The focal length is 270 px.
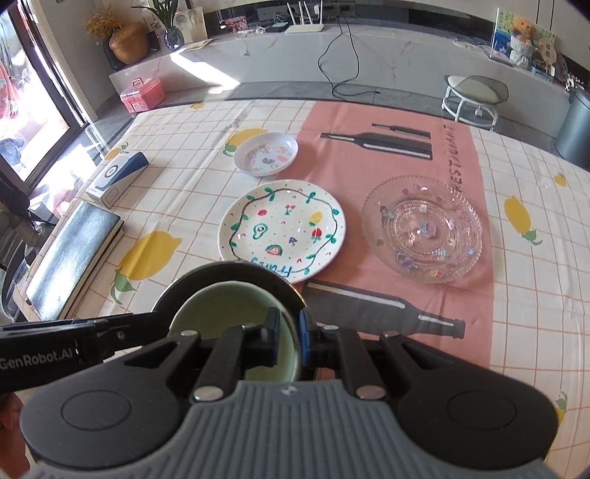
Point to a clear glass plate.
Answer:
(422, 228)

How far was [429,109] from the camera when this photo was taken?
1.066 meters

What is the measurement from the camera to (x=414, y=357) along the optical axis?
0.075 m

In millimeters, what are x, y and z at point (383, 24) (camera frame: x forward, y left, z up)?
(1052, -498, 1203)

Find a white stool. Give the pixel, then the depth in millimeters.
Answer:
(473, 96), 825 millimeters

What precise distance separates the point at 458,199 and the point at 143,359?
14.15 inches

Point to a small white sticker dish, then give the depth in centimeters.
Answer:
[266,151], 40.1 centimeters

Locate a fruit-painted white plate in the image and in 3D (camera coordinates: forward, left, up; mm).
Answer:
(282, 228), at (314, 9, 22)

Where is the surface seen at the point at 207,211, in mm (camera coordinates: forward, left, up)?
(357, 112, 50)

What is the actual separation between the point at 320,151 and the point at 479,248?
25.4 cm

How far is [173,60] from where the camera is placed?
136.2cm

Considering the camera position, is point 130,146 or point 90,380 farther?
point 130,146

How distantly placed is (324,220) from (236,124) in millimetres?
278

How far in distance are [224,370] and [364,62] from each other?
1467 millimetres

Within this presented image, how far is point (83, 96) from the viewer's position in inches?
60.21

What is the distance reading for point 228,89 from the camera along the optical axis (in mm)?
1432

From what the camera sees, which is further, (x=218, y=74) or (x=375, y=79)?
(x=218, y=74)

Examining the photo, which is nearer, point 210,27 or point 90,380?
point 90,380

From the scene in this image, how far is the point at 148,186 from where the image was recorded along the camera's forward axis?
16.28 inches

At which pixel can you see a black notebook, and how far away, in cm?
(74, 254), 32.9 cm

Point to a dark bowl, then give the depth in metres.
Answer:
(229, 269), 0.171 metres

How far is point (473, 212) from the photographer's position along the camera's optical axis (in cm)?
28.4

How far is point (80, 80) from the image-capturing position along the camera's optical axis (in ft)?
4.668
